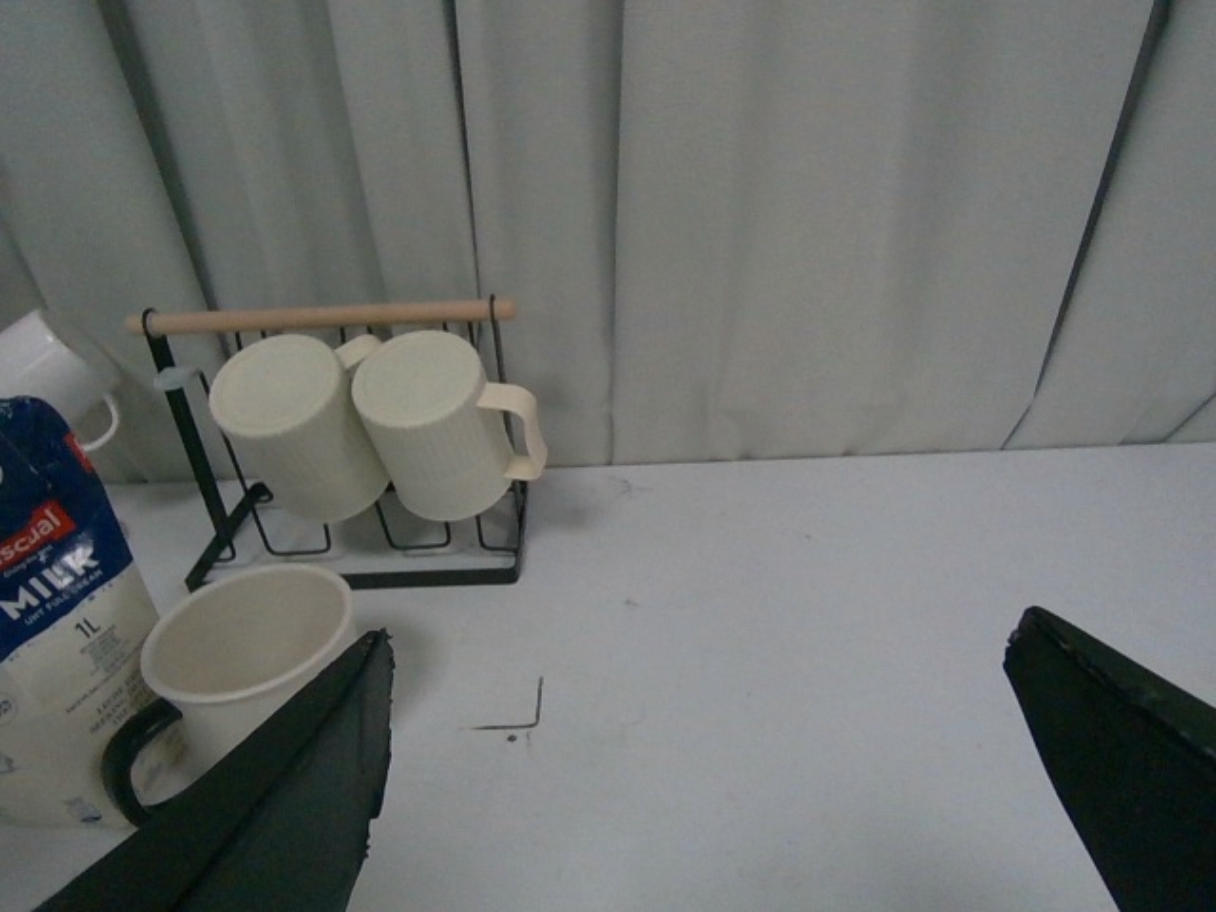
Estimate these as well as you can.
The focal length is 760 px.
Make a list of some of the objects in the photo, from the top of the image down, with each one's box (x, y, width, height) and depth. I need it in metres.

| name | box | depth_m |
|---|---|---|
| black metal dish rack | [127, 296, 401, 295] | 0.530 |
| white mug | [0, 310, 120, 142] | 0.486 |
| white mug | [352, 331, 195, 190] | 0.413 |
| white mug | [209, 334, 181, 188] | 0.412 |
| milk carton | [0, 397, 158, 429] | 0.313 |
| white mug | [141, 564, 216, 211] | 0.388 |

